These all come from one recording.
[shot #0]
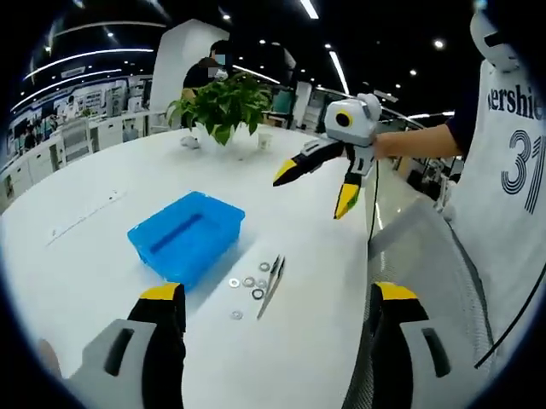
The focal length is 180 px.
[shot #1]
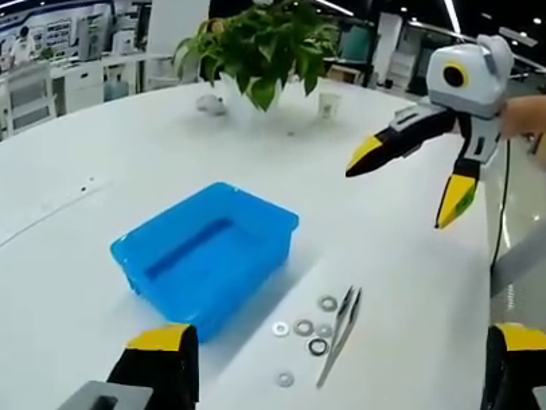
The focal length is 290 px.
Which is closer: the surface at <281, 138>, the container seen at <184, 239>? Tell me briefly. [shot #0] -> the container seen at <184, 239>
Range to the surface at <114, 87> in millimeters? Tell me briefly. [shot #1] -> It's about 3078 mm away.
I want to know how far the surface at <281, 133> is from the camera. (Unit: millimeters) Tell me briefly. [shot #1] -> Maybe 678 mm.
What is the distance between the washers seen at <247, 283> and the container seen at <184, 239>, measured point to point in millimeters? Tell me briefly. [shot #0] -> My estimate is 138 mm.
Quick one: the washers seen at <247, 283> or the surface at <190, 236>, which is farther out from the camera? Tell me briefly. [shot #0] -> The surface at <190, 236> is the farther one.
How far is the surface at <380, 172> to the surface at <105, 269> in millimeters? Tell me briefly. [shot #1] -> 510 mm or so.
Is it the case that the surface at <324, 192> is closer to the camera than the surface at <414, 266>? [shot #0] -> No.
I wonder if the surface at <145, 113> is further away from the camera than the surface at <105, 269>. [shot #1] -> Yes.
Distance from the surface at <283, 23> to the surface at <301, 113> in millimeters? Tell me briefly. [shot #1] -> Best guess: 325 mm.
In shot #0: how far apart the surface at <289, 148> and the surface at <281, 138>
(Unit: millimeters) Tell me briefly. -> Roughly 262 mm.
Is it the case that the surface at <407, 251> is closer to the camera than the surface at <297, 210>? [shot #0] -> Yes.
